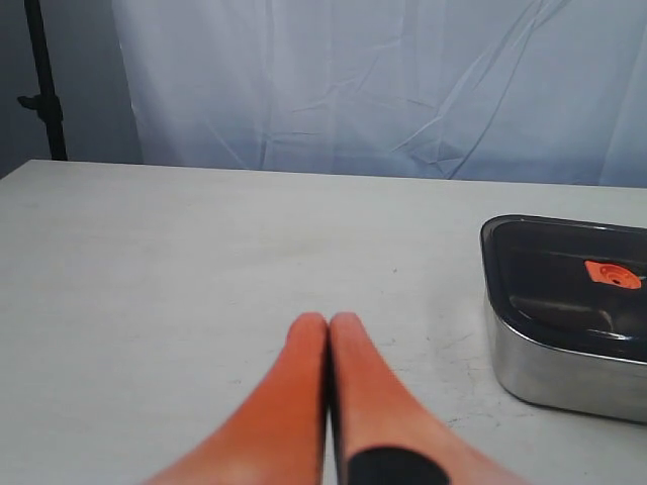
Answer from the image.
<question>Identify whichever of the surface at 628,352 and the surface at 288,276 lies farther from the camera.</question>
<answer>The surface at 288,276</answer>
<question>What's the range from the camera to the surface at 483,251?</question>
<answer>15.5 inches</answer>
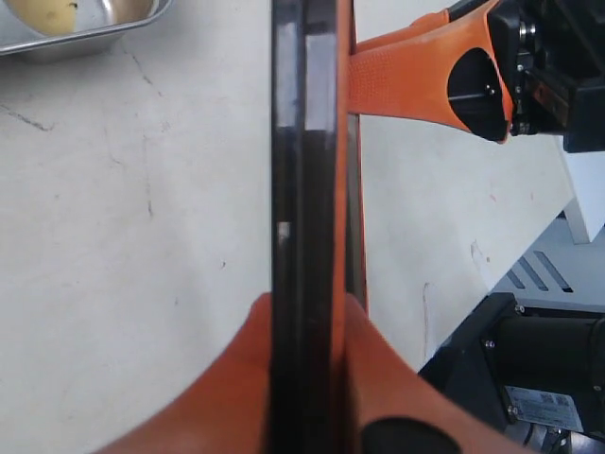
<question>Identify whichever of the surface at 286,319 and the surface at 456,281 lies farther from the camera.</question>
<answer>The surface at 456,281</answer>
<question>What's the range from the camera to the surface at 266,240?</question>
<answer>13.1 inches</answer>
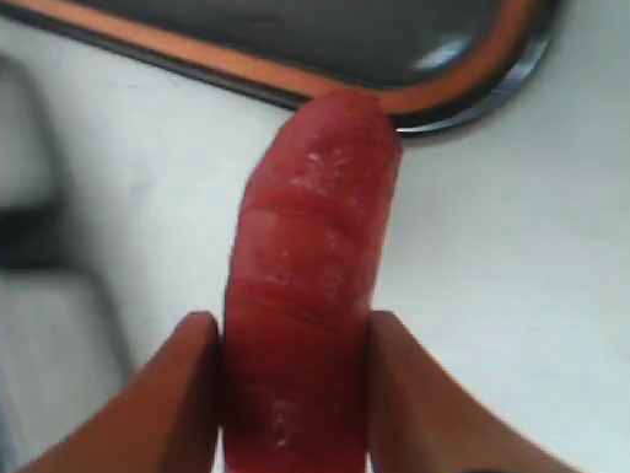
<question>Identify whichever of the surface at 366,14 and the surface at 5,81 lies farther from the camera.</question>
<answer>The surface at 5,81</answer>
<question>What's the range from the camera to the surface at 251,390?</question>
<answer>3.5 inches</answer>
